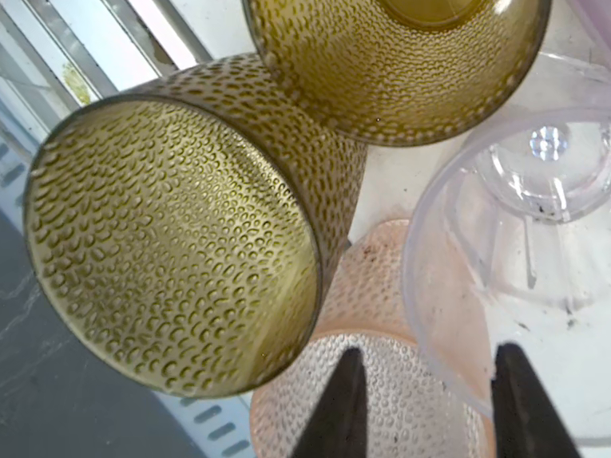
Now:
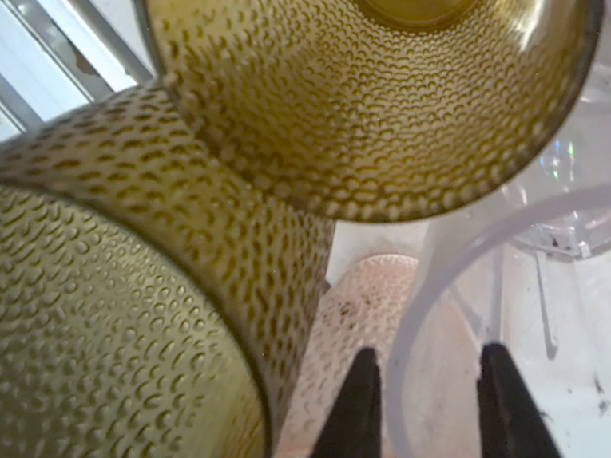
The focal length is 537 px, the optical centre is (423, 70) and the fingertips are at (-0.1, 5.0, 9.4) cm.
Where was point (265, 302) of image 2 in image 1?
[319, 196]
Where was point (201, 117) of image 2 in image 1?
[279, 69]
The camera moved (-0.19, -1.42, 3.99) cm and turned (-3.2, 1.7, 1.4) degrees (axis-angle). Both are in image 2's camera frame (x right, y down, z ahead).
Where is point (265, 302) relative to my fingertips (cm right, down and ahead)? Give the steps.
Same point in image 1: (319, 196)
Lens distortion: small
With the camera's turn undone = (319, 196) rotated by (3.2, -1.7, -1.4) degrees = (306, 168)
Shift in y = 168 - 302 = -134 px
Pixels from centre = 168 - 70 = 98 px
Depth = (focal length · move down - pixels from centre · move ahead) / shift = (537 · (-1.42) - 98 · 3.99) / (-134) = (-762.54 - 391.02) / (-134) = -1153.56 / (-134) = 8.6 cm
Right of the camera ≈ -2.5 cm
Down from the camera ≈ 3.5 cm
Offset = (right, down, depth) - fingertips = (-2.5, 3.5, 8.6) - (-0.1, 5.0, 9.4) = (-2.4, -1.5, -0.8) cm
Is that point where the fingertips would close? maybe
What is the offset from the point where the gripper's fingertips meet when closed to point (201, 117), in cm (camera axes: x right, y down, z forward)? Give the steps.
Same point in image 1: (279, 69)
Lens distortion: small
With the camera's turn undone = (279, 69) rotated by (3.2, -1.7, -1.4) degrees = (261, 43)
Shift in y = 43 - 117 = -74 px
Pixels from centre = 43 - 70 = -27 px
Depth = (focal length · move down - pixels from centre · move ahead) / shift = (537 · (-1.42) - (-27) · 3.99) / (-74) = (-762.54 - (-107.73)) / (-74) = -654.81 / (-74) = 8.8 cm
Right of the camera = (x - centre x) · depth / focal length = (201 - 423) · 8.8 / 537 = -3.6 cm
Down from the camera = (y - centre y) · depth / focal length = (117 - 70) · 8.8 / 537 = 0.8 cm
Offset = (right, down, depth) - fingertips = (-3.6, 0.8, 8.8) - (-0.1, 5.0, 9.4) = (-3.5, -4.2, -0.6) cm
Is that point where the fingertips would close? no
